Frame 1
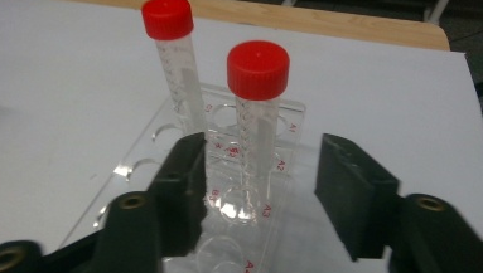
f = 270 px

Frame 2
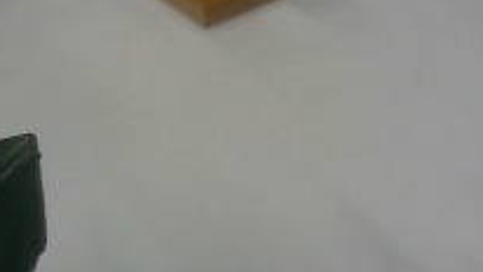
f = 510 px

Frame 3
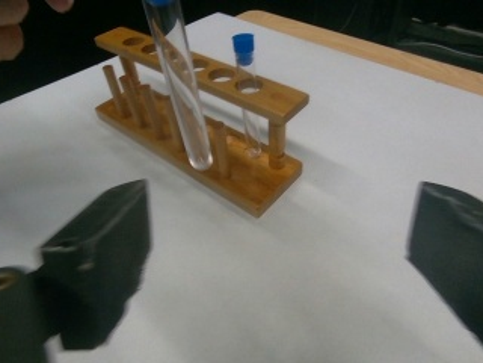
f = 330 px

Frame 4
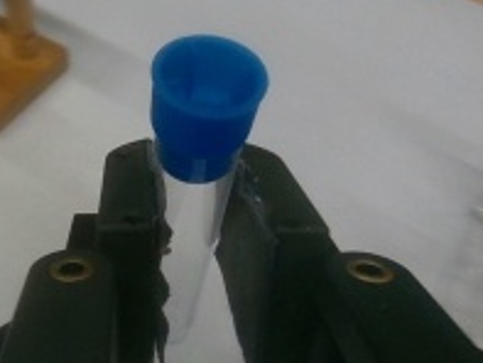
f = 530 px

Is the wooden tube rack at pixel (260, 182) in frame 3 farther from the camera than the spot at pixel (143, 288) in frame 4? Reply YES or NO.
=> YES
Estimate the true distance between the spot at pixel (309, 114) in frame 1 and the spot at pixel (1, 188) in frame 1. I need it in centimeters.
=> 25.6
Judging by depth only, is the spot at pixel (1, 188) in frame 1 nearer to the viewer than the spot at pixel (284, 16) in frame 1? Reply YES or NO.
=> YES
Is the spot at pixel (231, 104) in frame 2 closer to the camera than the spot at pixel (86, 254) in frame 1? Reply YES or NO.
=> NO
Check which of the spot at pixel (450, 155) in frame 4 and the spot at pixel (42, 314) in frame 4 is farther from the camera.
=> spot at pixel (450, 155) in frame 4
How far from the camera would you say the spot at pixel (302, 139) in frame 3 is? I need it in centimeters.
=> 34.3
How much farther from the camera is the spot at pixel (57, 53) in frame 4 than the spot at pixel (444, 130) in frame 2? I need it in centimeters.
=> 3.8
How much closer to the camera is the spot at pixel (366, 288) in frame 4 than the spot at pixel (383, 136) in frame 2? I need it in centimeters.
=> 16.2
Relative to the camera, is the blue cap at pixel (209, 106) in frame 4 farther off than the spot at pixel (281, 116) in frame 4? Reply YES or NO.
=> NO
